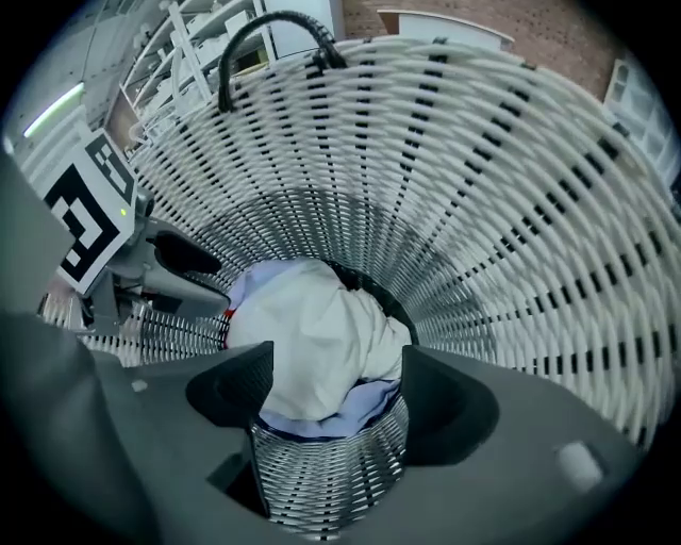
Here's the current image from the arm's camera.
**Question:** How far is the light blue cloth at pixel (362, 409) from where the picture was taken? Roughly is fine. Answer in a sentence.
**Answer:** In this image, the depth of the light blue cloth at pixel (362, 409) is roughly 18 centimetres.

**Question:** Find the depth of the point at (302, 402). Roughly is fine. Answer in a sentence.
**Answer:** The distance from the camera to the point at (302, 402) is 19 centimetres.

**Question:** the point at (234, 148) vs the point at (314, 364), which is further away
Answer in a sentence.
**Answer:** Between the point at (234, 148) and the point at (314, 364), the greater distance from the camera belongs to the point at (314, 364).

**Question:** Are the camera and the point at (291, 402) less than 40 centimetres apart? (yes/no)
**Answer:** Yes

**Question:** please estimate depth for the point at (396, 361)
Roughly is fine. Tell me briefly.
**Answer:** The depth of the point at (396, 361) is 21 centimetres.

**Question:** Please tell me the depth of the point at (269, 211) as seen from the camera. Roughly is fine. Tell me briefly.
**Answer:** The camera depth at the point at (269, 211) is 22 centimetres.

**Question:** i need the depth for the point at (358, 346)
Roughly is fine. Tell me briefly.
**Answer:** The point at (358, 346) is at a depth of 22 centimetres.

